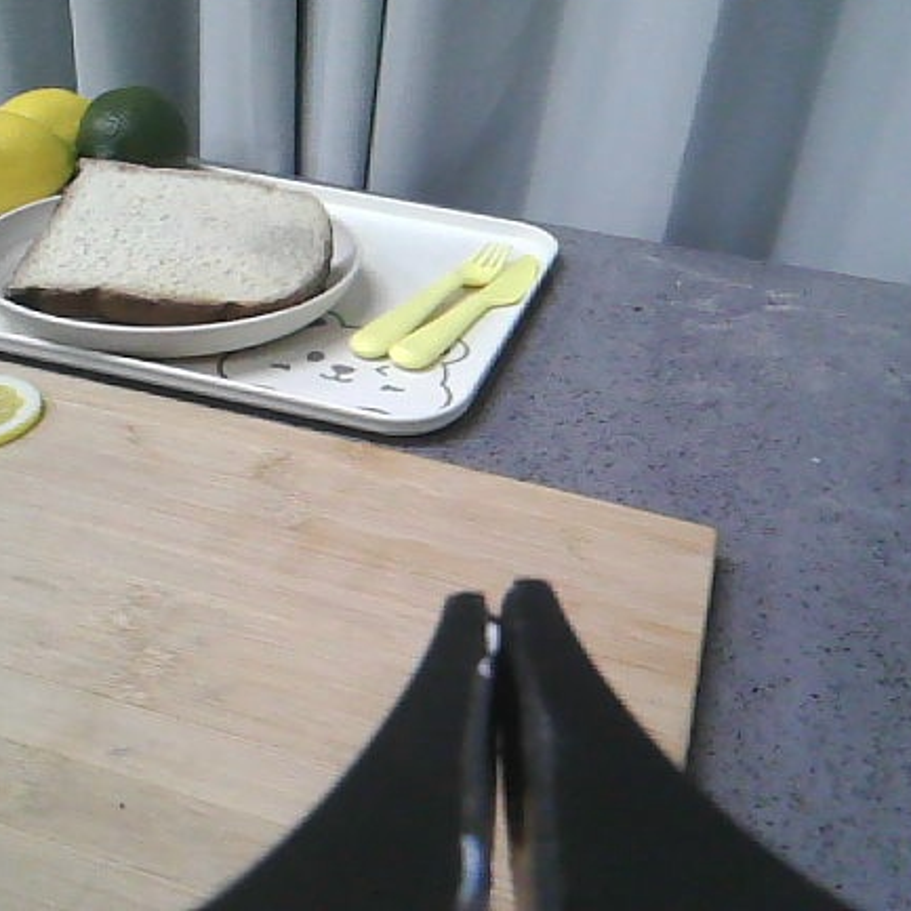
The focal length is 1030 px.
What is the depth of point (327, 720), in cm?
29.9
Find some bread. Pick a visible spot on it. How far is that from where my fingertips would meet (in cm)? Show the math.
Where the fingertips would meet: pixel (516, 666), depth: about 11.7 cm
Bread: pixel (144, 247), depth: about 50.7 cm
Ahead = object depth - fingertip depth = 50.7 - 11.7 = 39.0 cm
Right of the fingertips: about -17.1 cm
Down from the fingertips: about -9.8 cm
Total distance = sqrt(ahead^2 + right^2 + down^2) = sqrt(39.0^2 + (-17.1)^2 + (-9.8)^2) = 43.7 cm
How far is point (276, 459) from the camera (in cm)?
41.1
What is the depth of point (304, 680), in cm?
31.2
